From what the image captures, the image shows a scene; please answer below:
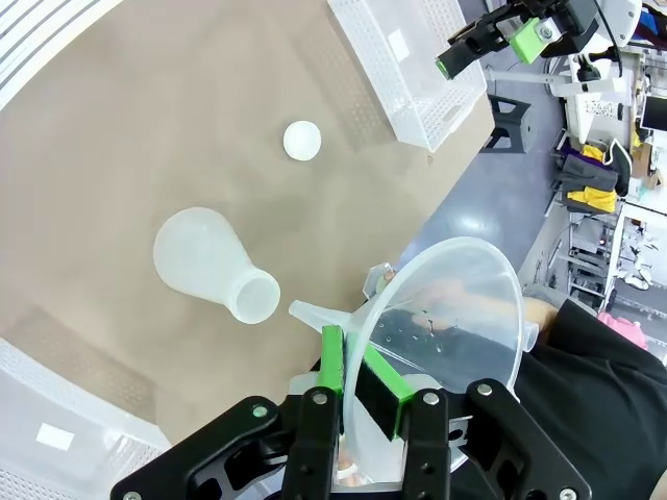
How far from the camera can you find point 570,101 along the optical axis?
119.37 inches

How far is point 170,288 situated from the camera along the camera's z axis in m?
0.429

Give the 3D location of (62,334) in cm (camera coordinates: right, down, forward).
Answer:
(-31.4, 9.1, 34.9)

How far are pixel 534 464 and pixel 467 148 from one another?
773 millimetres

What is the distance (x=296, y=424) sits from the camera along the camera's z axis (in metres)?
0.099

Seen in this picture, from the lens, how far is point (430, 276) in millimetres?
173

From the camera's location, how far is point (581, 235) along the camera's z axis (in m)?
4.753

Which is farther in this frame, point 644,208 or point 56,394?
point 644,208

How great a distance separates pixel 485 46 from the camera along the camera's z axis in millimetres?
297

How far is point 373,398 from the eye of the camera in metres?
0.121

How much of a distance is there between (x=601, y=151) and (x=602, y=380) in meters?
3.550

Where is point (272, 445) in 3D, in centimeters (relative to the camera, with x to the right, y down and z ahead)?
(-1.7, 5.2, 9.5)

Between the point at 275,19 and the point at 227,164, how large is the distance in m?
0.199

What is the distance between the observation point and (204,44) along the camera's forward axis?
371 mm

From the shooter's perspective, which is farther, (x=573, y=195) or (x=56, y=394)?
(x=573, y=195)

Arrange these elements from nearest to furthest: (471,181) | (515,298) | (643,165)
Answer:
(515,298)
(471,181)
(643,165)

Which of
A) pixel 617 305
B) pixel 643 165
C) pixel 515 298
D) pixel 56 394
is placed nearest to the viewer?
pixel 515 298

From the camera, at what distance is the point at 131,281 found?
0.397 m

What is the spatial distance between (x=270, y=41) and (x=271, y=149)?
0.468 ft

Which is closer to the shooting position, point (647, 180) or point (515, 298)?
point (515, 298)

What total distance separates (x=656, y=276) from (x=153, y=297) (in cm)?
571.2

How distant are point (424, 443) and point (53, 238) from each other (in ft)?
1.324

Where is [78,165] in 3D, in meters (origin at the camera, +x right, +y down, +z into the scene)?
(-0.266, -0.094, 0.322)
